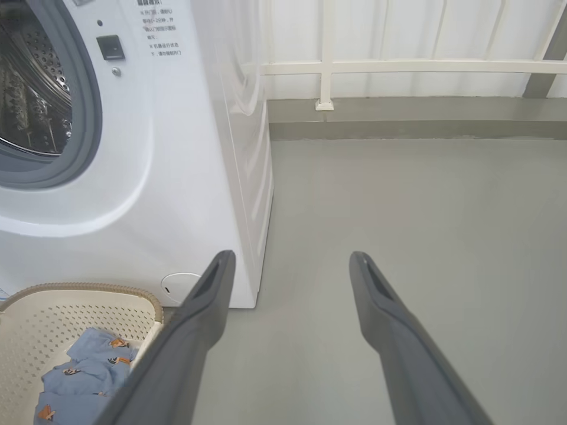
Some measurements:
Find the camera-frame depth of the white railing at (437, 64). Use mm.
935mm

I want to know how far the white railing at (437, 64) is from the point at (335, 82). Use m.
0.344m

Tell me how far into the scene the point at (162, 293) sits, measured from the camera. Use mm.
500mm

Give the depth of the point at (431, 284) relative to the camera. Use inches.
21.9in

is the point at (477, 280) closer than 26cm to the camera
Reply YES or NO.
NO

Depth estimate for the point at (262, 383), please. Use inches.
17.4in

